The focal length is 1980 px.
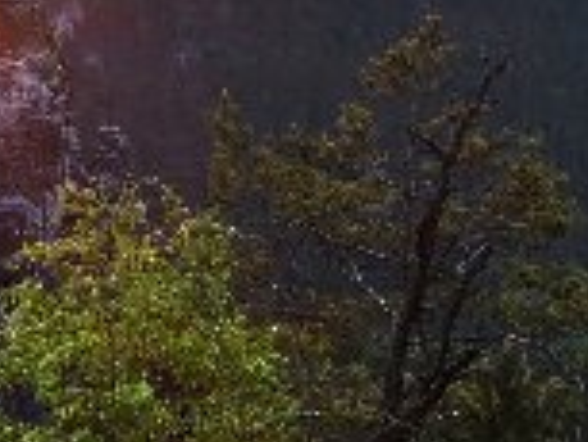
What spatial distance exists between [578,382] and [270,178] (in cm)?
685

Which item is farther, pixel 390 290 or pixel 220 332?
pixel 390 290

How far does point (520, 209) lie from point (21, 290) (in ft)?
28.5

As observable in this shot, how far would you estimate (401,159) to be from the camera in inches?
1477

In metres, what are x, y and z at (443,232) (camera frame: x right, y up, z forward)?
(2.64, -0.20, 35.84)

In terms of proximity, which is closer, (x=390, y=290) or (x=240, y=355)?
(x=240, y=355)

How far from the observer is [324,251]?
121ft

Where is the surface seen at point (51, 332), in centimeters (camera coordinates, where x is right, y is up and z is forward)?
(-404, -187, 3301)

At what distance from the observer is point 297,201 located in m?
36.0

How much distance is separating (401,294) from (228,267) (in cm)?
366

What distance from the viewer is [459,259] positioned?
38.9 meters

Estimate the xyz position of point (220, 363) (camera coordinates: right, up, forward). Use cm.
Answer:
(-122, -237, 3311)

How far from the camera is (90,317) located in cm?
3273

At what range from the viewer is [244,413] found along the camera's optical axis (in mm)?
33113

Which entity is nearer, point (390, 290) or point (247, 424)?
point (247, 424)

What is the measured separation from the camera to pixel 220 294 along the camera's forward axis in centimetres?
3433

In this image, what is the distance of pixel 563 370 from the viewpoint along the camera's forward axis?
34171 mm

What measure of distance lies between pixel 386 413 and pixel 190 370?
3.29 meters

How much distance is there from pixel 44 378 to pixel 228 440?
324 cm

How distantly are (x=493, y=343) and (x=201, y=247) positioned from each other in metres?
5.24

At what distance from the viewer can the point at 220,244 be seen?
3503cm
